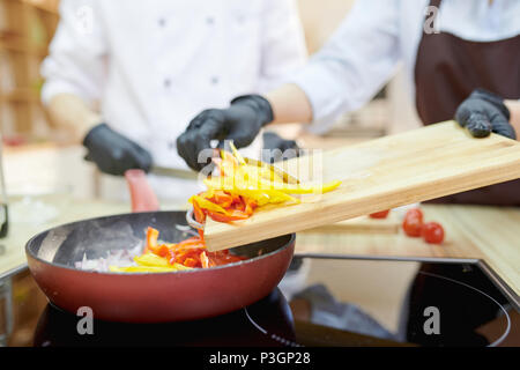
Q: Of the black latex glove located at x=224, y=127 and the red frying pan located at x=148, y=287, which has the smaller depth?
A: red frying pan
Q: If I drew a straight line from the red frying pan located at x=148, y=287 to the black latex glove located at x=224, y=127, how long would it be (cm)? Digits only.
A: 38.3
